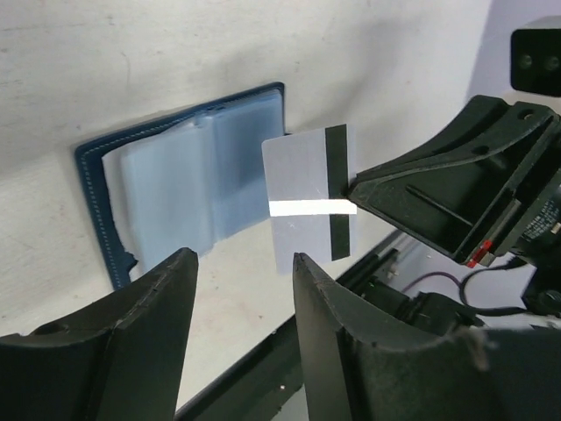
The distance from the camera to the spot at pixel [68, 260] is 20.3 cm.
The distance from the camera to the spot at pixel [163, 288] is 9.9 cm.
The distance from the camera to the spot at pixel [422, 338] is 6.6 cm.
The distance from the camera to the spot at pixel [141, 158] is 20.4 cm.
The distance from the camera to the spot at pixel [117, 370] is 6.7 cm.
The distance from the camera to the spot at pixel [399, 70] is 41.8 cm.
